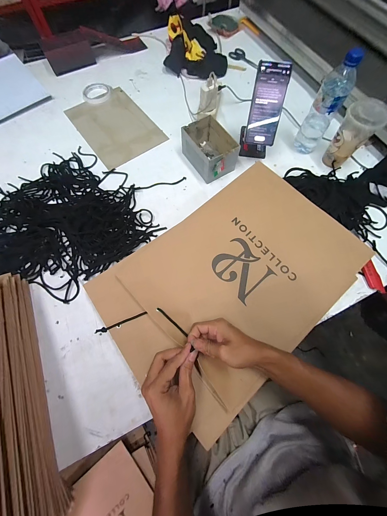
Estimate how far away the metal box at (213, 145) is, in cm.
58.0
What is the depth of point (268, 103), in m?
0.51
